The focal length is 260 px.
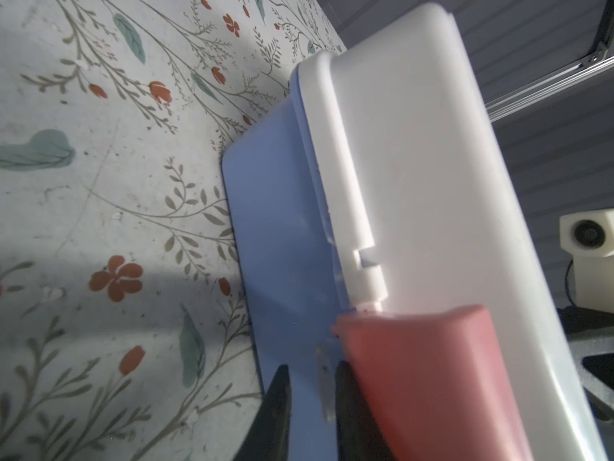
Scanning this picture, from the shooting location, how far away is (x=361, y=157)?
9.3 centimetres

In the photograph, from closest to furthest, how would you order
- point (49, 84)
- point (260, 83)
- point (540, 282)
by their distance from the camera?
point (540, 282) → point (49, 84) → point (260, 83)

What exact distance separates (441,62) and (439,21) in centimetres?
1.3

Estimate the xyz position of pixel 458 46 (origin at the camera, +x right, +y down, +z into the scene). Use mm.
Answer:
(50, -56, 84)

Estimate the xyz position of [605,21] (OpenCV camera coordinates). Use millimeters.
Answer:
(602, -395, 507)

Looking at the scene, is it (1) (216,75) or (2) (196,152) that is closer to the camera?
(2) (196,152)

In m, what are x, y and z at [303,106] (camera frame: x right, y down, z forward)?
(-0.001, -0.045, 0.102)

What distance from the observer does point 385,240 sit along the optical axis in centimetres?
9.0

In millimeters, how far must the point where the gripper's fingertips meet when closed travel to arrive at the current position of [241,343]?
57

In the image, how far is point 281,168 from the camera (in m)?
0.121

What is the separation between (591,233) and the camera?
0.186 metres

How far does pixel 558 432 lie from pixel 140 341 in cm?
13.9

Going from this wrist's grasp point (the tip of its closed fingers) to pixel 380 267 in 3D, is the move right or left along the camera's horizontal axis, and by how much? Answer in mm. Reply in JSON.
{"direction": "right", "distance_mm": 24}

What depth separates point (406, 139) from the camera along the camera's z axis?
87 mm

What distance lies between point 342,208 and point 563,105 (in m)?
0.826

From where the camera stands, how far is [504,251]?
74 mm

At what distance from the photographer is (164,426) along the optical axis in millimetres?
101

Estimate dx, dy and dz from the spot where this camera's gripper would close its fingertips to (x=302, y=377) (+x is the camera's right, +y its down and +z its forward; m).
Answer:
(-0.004, 0.013, 0.027)

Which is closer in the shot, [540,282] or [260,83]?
[540,282]

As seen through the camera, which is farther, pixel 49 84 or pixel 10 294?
pixel 49 84

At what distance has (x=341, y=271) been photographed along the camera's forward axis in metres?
0.096

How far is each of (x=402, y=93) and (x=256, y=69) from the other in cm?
17.2

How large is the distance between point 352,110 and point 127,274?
0.106 meters

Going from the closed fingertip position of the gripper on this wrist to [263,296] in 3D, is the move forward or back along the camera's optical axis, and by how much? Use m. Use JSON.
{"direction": "forward", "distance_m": 0.041}

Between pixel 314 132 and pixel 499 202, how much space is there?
2.55 inches

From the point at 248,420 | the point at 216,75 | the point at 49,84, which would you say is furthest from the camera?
the point at 216,75

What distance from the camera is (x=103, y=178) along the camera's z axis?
10.8 centimetres
